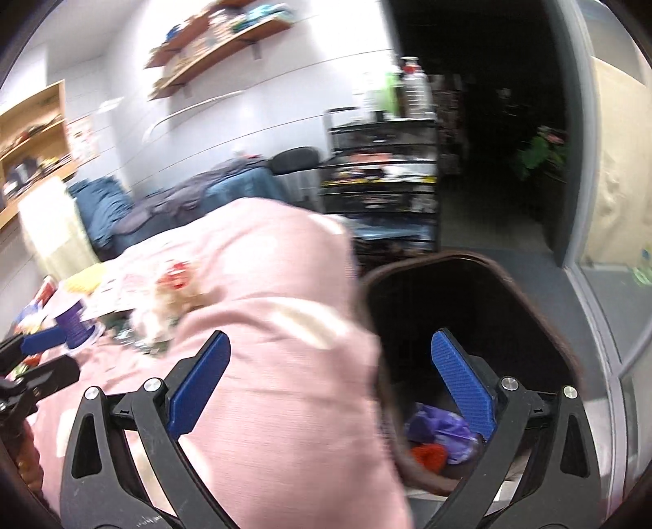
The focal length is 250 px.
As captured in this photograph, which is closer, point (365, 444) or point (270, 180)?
point (365, 444)

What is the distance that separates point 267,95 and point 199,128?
25.73 inches

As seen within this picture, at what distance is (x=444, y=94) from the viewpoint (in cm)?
224.0

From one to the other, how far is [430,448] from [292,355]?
0.353m

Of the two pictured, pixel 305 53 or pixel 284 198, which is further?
pixel 284 198

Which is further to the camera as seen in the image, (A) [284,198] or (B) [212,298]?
(A) [284,198]

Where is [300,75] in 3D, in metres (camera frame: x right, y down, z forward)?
(-0.162, -0.989, 1.048)

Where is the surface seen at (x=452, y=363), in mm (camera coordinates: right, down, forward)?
(49, 40, 86)

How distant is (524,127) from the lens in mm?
1978

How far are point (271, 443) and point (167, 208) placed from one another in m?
1.098

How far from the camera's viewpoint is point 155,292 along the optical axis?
0.813 ft

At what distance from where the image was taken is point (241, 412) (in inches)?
5.15

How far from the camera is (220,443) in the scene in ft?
0.363

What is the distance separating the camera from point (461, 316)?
0.371 meters

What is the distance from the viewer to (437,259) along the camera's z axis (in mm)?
341

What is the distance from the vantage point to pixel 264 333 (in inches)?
7.33

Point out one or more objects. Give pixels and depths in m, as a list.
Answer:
- brown bin (468, 305): 0.354 m

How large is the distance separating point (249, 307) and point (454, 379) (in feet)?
0.543
